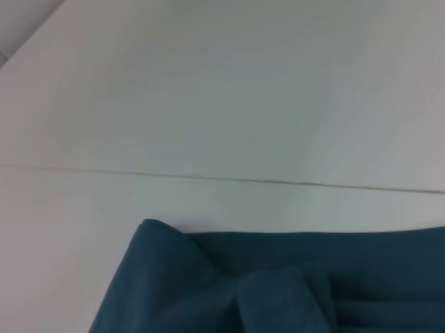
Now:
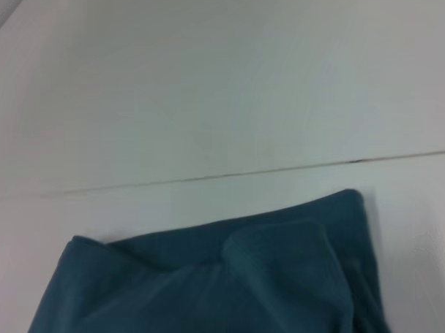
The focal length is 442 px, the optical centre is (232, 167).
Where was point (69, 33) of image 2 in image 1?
[147, 8]
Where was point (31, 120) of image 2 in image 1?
[104, 92]
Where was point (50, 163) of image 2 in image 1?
[123, 140]
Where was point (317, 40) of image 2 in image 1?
[425, 52]
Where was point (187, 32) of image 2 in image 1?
[275, 24]
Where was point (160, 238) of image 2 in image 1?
[239, 240]
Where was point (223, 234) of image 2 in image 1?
[311, 248]
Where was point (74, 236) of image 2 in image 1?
[147, 222]
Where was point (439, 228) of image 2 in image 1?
out of view
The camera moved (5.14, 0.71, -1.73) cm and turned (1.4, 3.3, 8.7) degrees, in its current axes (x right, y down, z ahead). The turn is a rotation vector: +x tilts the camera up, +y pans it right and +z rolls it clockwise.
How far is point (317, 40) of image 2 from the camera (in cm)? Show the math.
Match in image 1: (425, 52)
Lens distortion: small
Corrected for the turn = (425, 52) rotated by (-1.4, -3.3, -8.7) degrees = (376, 41)
Shift in x = 376 − 317 = 59 px
Pixels from centre = 376 − 232 = 144 px
Depth = (focal length × move right − pixels from centre × move ahead) / shift = (442 × 5.14 − 144 × (-1.73)) / 59 = (2271.88 − (-249.12)) / 59 = 2521 / 59 = 42.7 cm
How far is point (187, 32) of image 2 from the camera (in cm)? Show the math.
Match in image 1: (275, 24)
Lens distortion: small
Corrected for the turn = (275, 24) rotated by (-1.4, -3.3, -8.7) degrees = (228, 33)
Shift in x = 228 − 187 = 41 px
Pixels from centre = 228 − 232 = -4 px
Depth = (focal length × move right − pixels from centre × move ahead) / shift = (442 × 5.14 − (-4) × (-1.73)) / 41 = (2271.88 − 6.92) / 41 = 2264.96 / 41 = 55.2 cm
